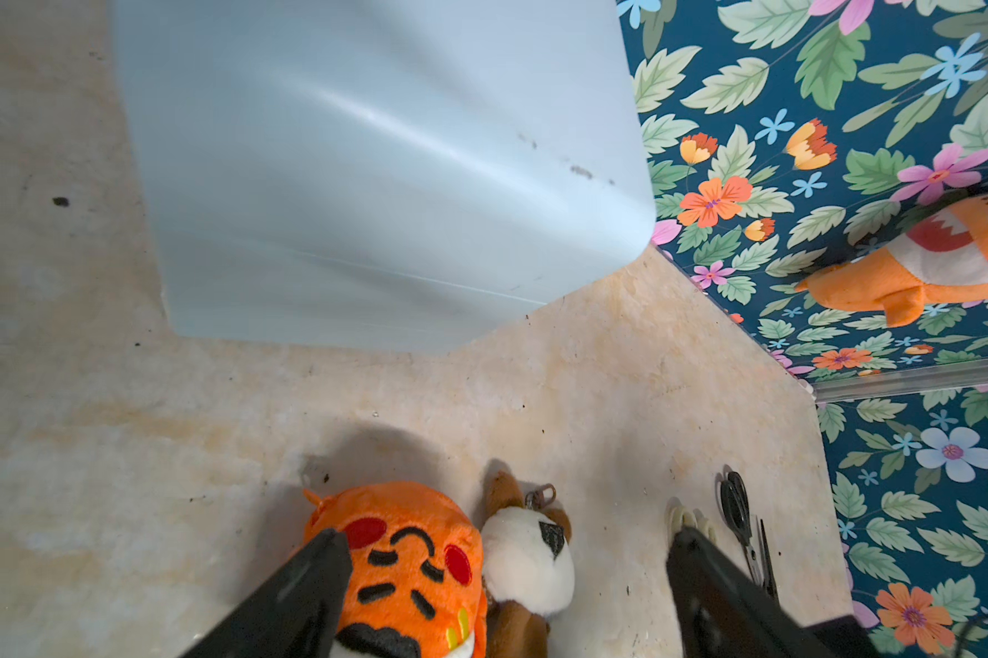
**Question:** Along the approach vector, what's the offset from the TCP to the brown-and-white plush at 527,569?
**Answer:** 6.9 cm.

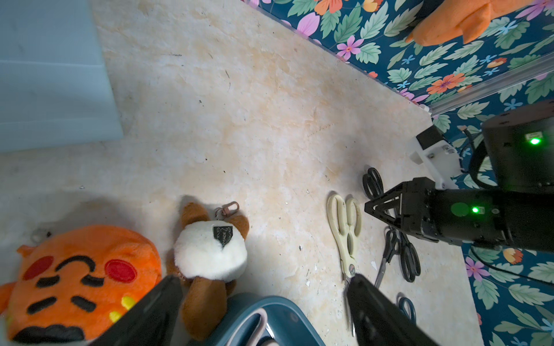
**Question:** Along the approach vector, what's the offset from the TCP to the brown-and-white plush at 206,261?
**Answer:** 5.9 cm.

